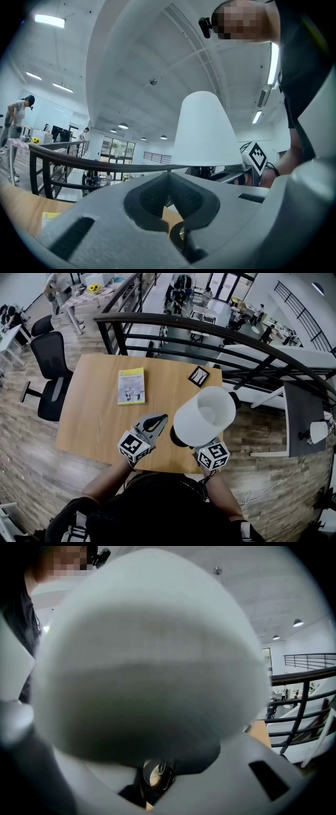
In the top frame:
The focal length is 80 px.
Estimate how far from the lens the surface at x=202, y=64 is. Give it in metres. Its depth is about 1.62 m.
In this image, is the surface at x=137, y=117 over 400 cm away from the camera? yes
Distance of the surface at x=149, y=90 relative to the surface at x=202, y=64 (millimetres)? Roughly 2360 mm in a straight line.
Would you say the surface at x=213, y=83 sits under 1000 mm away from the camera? no
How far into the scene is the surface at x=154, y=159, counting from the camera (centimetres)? It's about 719 cm away.
